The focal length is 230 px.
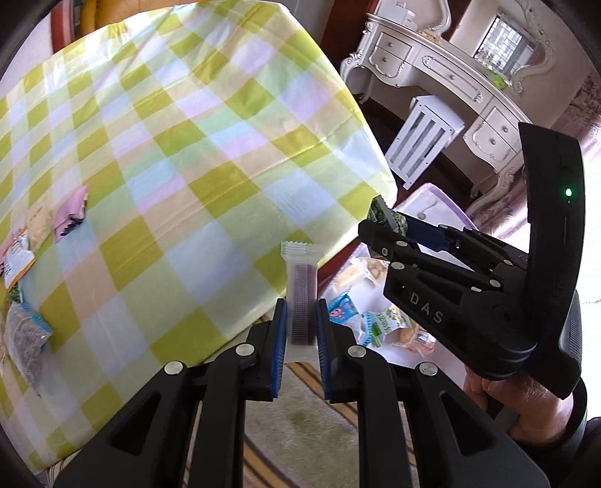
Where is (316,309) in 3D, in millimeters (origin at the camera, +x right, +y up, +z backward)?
(8, -30, -115)

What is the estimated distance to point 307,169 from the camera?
25.5 cm

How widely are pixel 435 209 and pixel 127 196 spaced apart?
470mm

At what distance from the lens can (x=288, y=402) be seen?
122 mm

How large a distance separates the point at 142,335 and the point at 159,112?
298 millimetres

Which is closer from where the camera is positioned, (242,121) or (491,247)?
(491,247)

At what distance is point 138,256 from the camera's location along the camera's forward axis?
17.1 centimetres

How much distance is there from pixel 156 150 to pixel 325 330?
277 mm

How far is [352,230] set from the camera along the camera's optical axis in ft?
0.77

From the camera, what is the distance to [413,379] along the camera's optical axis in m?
0.06

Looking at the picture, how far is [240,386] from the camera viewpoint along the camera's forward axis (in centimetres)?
6.1

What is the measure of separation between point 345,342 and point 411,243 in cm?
8.1

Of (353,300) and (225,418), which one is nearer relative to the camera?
(225,418)

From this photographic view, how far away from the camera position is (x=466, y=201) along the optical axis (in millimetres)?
1356

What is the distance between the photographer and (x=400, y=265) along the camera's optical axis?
108 millimetres

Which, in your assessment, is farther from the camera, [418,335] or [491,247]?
[418,335]

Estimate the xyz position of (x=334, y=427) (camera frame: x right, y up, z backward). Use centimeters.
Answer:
(1.9, -10.7, -10.8)
